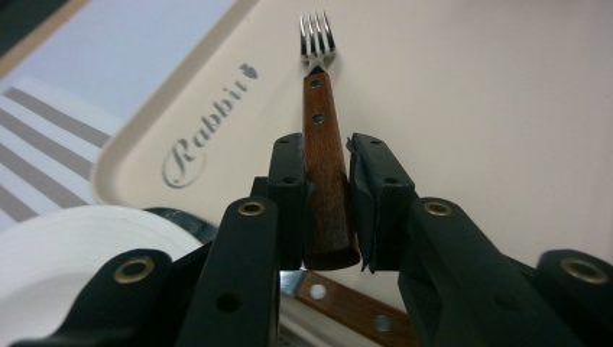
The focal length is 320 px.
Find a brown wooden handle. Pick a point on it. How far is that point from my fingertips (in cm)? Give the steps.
Where the fingertips would meet: at (334, 179), depth ≈ 11.2 cm
Brown wooden handle: at (363, 314), depth ≈ 12.1 cm
Ahead = object depth - fingertip depth = 12.1 - 11.2 = 0.9 cm
Right of the fingertips ≈ 1.2 cm
Down from the fingertips ≈ 5.3 cm
Distance = √(ahead² + right² + down²) = √(0.9² + 1.2² + 5.3²) = 5.5 cm
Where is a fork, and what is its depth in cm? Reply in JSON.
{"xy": [330, 247], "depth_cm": 8.8}
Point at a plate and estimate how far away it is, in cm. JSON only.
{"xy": [57, 247], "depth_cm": 14.9}
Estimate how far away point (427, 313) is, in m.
0.068
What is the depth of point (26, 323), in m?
0.149
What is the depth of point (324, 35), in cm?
21.7
